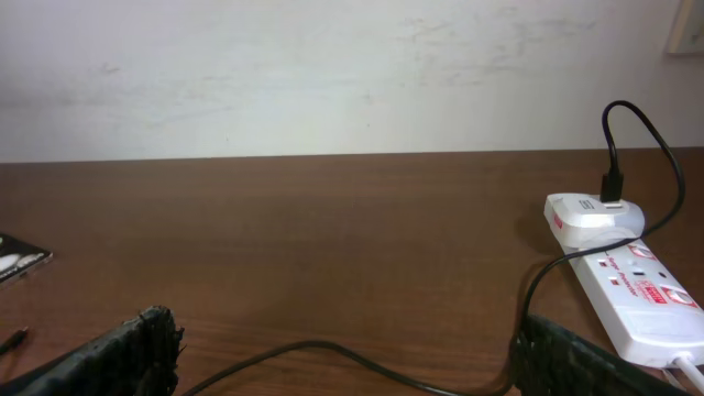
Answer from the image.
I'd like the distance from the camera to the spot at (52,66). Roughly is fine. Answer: 0.65 m, roughly.
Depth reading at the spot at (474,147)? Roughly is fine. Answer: 0.60 m, roughly.
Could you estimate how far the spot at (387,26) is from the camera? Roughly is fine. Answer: It's roughly 0.53 m from the lens.
